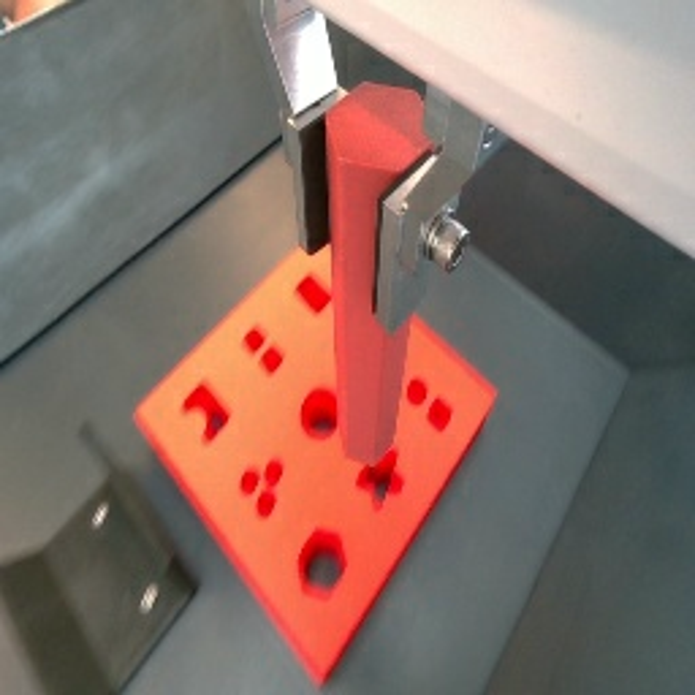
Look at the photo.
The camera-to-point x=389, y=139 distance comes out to 13 cm.
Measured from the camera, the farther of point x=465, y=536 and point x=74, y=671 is point x=465, y=536.
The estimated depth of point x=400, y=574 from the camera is 37 cm.
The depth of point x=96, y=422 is 42 cm.
